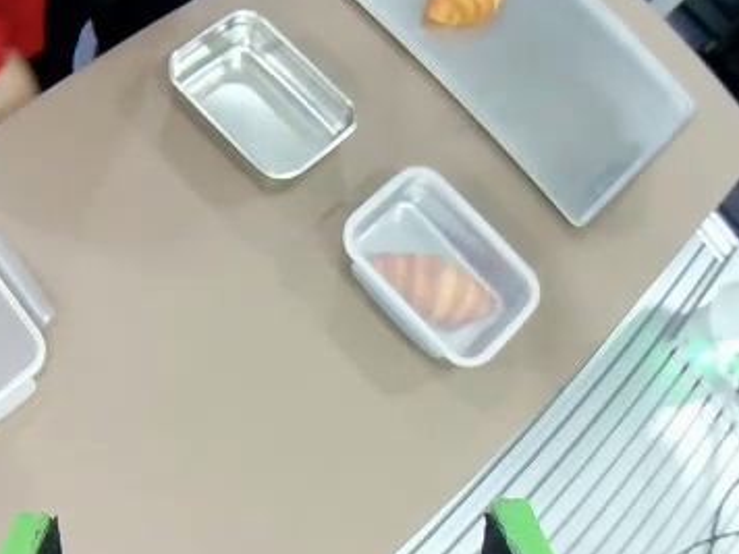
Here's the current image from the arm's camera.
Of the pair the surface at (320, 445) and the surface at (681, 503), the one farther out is the surface at (681, 503).
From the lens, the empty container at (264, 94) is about 80 centimetres away.
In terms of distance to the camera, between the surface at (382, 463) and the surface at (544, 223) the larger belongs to the surface at (544, 223).
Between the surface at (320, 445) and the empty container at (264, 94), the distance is 38 centimetres.
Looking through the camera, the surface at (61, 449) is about 64 centimetres away.
